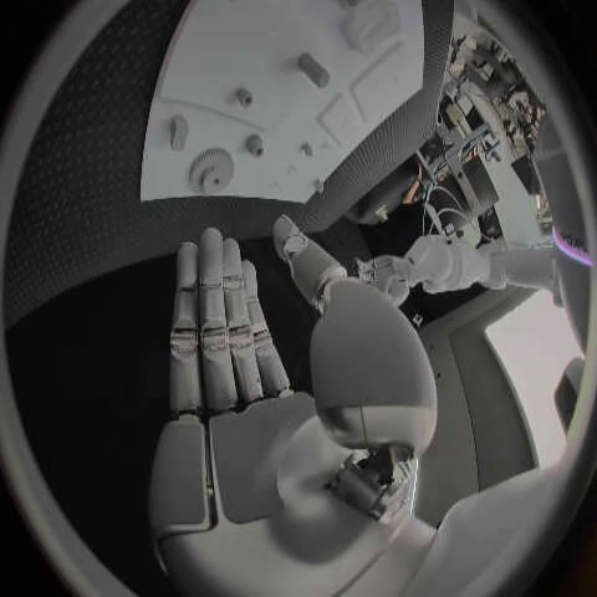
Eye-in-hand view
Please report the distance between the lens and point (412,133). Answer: 0.357 metres.
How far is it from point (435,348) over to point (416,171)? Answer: 2.100 metres.
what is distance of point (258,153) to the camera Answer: 0.190 metres.
